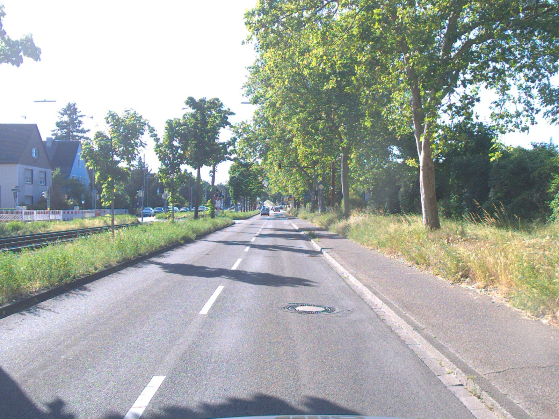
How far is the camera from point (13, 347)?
6107 millimetres

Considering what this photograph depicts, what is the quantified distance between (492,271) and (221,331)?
207 inches

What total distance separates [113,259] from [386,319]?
8315 millimetres

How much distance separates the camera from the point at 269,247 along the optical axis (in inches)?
862

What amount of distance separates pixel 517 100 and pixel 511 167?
4.27 m

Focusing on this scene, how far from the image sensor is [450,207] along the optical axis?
106 feet

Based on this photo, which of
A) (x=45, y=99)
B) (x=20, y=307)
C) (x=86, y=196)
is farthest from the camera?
(x=86, y=196)

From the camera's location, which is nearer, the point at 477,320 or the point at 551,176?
the point at 477,320

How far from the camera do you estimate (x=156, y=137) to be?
93.3 feet

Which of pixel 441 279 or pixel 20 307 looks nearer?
pixel 20 307

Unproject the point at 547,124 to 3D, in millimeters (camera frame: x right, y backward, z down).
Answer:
(7474, -15573, -2256)

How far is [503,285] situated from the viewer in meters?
9.10

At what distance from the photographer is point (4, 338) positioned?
6597 millimetres

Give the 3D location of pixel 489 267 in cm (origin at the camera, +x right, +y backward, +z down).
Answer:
(372, -993, 98)

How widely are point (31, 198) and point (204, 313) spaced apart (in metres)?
69.9

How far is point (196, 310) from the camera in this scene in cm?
841

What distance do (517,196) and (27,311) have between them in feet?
72.9

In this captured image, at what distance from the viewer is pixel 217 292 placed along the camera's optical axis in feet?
33.6

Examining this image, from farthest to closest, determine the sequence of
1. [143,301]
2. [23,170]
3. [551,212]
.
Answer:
[23,170]
[551,212]
[143,301]

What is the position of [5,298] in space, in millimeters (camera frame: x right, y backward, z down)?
(-4022, -8378, 1249)

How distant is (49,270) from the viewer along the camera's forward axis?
1004 centimetres

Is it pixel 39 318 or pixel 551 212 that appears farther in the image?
pixel 551 212

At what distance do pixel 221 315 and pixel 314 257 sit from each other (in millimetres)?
10136
